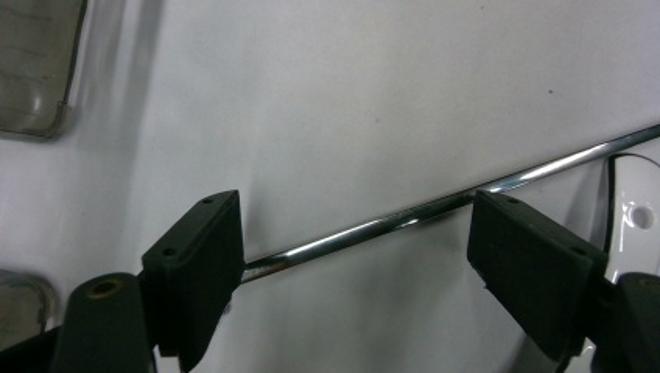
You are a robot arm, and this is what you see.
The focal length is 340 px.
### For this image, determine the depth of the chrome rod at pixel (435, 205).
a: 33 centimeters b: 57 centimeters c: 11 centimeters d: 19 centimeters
c

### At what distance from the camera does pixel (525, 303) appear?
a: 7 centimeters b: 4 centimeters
a

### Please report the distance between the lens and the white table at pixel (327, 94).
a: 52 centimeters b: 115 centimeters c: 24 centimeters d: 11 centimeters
d

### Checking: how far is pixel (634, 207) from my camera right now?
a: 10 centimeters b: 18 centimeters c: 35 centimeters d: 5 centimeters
a

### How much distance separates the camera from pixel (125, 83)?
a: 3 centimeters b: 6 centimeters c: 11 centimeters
c

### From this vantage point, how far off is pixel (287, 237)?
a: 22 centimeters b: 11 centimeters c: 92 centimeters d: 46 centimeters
b

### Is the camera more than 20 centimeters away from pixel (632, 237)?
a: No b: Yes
a

